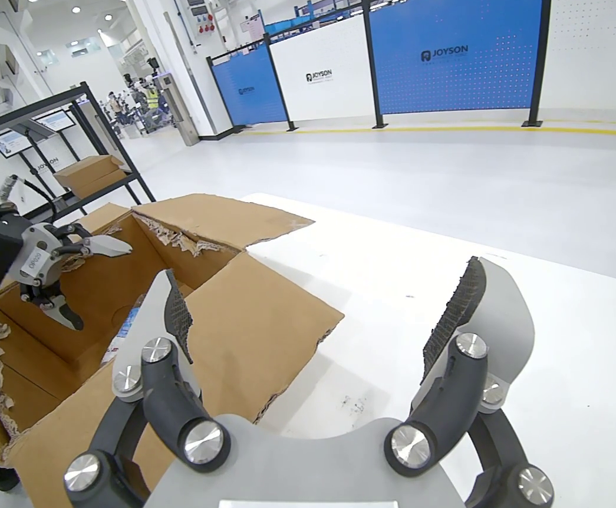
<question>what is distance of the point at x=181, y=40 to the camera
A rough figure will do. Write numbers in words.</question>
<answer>three hundred forty-five centimetres</answer>
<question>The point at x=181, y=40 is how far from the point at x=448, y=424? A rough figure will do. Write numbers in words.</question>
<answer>four hundred sixty-two centimetres</answer>
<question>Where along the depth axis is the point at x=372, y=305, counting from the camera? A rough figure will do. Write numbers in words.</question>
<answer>forty centimetres</answer>
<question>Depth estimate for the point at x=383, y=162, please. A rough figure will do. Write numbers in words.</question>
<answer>two hundred twenty-eight centimetres</answer>
